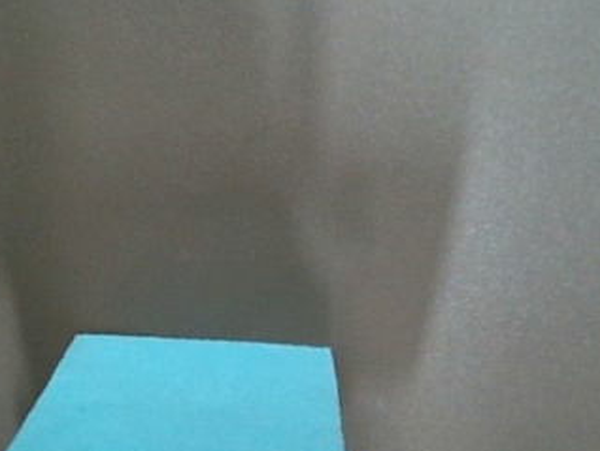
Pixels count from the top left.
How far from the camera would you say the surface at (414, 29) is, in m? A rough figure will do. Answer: The photo places the surface at (414, 29) at a depth of 0.14 m.
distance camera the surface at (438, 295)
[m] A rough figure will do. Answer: The camera is separated from the surface at (438, 295) by 0.16 m.
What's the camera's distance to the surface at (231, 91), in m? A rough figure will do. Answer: The surface at (231, 91) appears at a camera distance of 0.15 m.
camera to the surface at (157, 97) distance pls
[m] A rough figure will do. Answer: The distance between the lens and the surface at (157, 97) is 0.15 m.
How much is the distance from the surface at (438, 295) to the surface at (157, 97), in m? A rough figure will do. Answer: Going straight from the surface at (438, 295) to the surface at (157, 97) covers 0.07 m.
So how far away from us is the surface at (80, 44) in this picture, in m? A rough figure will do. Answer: Measured from the camera, the surface at (80, 44) is 0.14 m away.
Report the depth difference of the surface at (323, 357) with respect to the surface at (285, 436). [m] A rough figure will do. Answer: The depth gap between the surface at (285, 436) and the farther surface at (323, 357) is 0.03 m.
